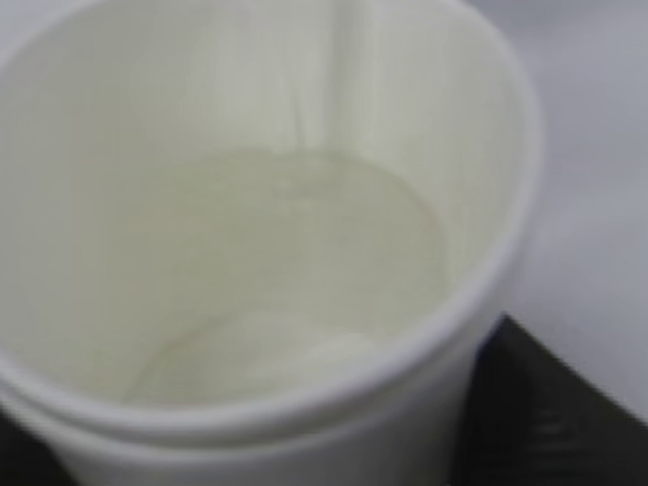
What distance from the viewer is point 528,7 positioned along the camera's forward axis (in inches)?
12.02

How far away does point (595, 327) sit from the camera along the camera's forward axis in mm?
216

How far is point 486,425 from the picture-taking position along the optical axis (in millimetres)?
101

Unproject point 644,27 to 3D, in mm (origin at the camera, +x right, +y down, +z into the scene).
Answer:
(119, -81, 294)

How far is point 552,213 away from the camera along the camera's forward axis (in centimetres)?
24.1

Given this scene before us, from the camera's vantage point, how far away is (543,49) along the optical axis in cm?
28.9

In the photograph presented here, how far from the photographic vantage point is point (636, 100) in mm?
270

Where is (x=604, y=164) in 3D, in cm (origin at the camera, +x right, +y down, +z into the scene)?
(8.9, -2.5, 25.2)

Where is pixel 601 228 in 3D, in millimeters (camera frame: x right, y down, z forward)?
(82, -5, 237)

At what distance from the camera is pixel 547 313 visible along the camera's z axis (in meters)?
0.219

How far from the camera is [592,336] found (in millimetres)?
214

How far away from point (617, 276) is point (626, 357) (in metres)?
0.026

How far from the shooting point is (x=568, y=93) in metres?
0.273
